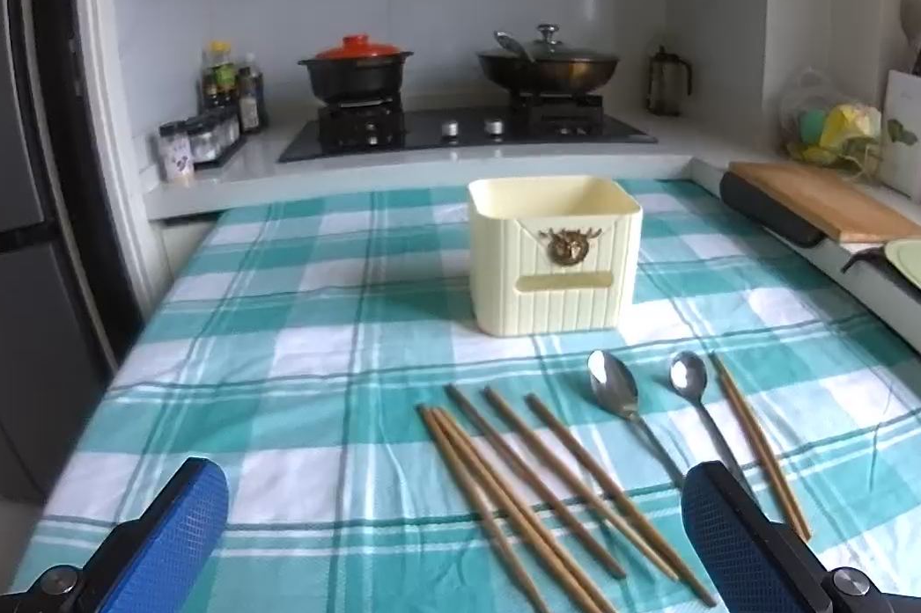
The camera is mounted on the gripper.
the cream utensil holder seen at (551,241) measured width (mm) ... 162
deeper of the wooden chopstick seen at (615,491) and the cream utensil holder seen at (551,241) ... cream utensil holder
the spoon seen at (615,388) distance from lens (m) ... 0.44
